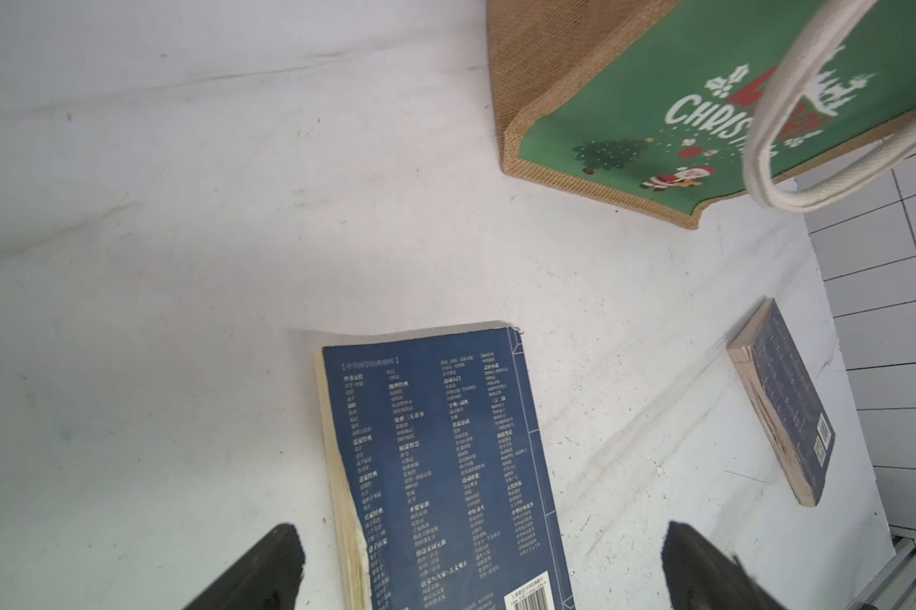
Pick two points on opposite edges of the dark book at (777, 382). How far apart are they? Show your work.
Real span ≈ 18.9 cm
Edges: (749, 320), (824, 484)
Span in the image = √((824 − 749)² + (484 − 320)²) = 180 px
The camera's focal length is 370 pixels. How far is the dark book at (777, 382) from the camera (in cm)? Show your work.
Distance from the camera = focal length × real span ÷ span in the image = 370 × 18.9 ÷ 180 = 38.8 cm
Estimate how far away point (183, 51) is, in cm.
19.0
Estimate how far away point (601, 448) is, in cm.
27.9
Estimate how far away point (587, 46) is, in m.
0.22
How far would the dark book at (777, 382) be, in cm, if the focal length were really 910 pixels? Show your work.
Distance from the camera = focal length × real span ÷ span in the image = 910 × 18.9 ÷ 180 = 95.5 cm
